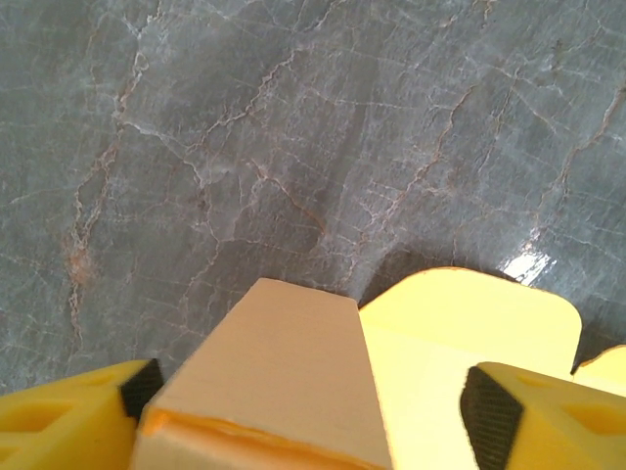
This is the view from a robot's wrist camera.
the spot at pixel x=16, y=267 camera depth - 158mm.
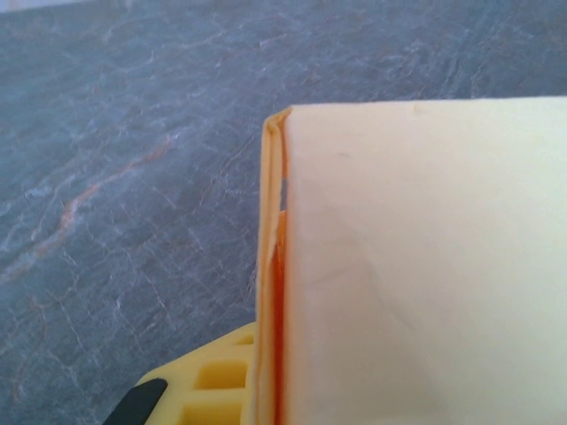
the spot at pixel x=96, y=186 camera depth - 201mm.
